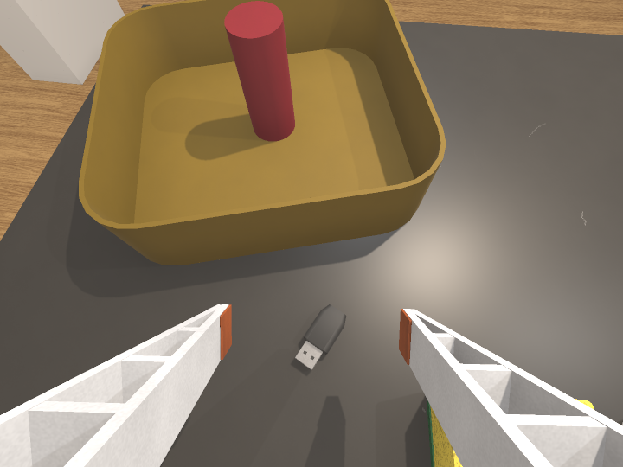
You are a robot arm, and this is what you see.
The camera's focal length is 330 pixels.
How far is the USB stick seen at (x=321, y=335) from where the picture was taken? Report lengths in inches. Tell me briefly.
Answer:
Looks like 7.8 in.
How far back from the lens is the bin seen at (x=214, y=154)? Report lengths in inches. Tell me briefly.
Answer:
About 10.6 in.
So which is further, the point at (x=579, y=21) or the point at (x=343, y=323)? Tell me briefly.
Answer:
Probably the point at (x=579, y=21).
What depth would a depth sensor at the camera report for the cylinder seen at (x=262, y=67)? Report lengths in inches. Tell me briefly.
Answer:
8.2 in or so.
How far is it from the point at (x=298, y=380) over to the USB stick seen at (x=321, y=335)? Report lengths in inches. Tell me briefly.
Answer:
About 1.2 in apart.
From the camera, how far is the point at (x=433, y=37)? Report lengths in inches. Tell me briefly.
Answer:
I'd estimate 12.7 in.
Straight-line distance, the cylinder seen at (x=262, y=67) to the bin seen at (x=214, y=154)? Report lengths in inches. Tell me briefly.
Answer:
Looks like 3.4 in.
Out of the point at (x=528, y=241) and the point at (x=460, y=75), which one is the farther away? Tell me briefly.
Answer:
That's the point at (x=460, y=75).
